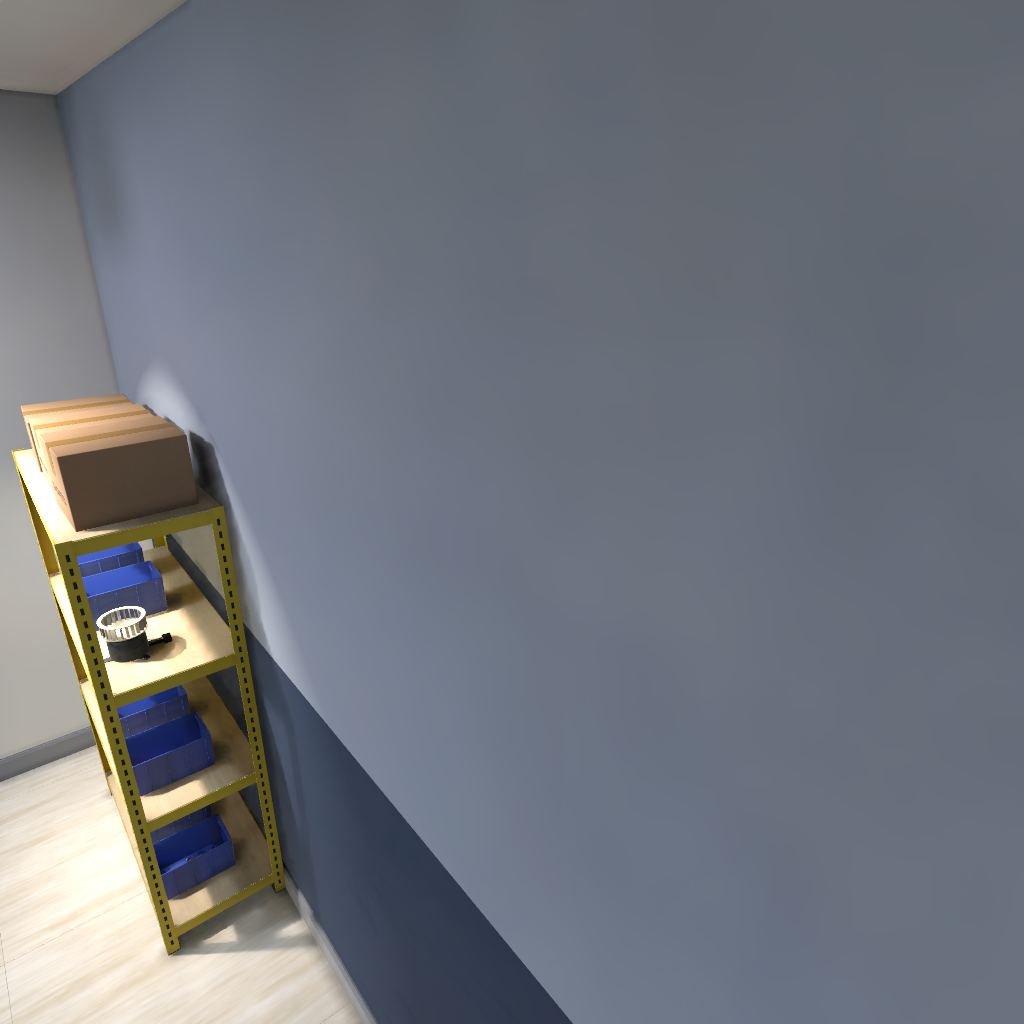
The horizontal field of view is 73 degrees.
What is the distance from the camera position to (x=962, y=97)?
15.94 inches

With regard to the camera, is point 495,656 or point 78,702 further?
point 78,702

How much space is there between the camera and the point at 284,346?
1.305 metres

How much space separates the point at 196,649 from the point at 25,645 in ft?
4.284

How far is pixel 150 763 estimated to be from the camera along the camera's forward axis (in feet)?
6.934

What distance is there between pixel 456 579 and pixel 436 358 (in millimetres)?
319

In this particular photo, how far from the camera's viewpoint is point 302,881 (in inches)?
90.66

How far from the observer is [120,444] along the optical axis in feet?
5.704

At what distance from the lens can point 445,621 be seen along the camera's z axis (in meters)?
1.066

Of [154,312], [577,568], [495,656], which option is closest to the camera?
[577,568]

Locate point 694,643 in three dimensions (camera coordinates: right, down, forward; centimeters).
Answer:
(17.9, 12.9, 67.4)

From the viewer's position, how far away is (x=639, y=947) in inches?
34.27

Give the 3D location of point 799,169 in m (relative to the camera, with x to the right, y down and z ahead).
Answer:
(0.204, -0.244, 0.487)

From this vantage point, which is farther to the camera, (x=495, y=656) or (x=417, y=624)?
(x=417, y=624)

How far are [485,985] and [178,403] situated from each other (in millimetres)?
1719

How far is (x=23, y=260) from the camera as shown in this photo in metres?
2.425

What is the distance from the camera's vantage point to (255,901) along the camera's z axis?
2428 millimetres

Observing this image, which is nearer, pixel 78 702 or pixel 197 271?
pixel 197 271

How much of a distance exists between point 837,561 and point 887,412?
122mm

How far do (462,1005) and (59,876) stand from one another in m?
1.928

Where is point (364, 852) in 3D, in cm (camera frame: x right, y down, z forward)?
(-36.2, 83.6, 168.2)

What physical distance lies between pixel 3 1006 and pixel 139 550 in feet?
4.701

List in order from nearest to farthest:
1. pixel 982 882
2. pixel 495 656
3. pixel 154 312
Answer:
pixel 982 882, pixel 495 656, pixel 154 312
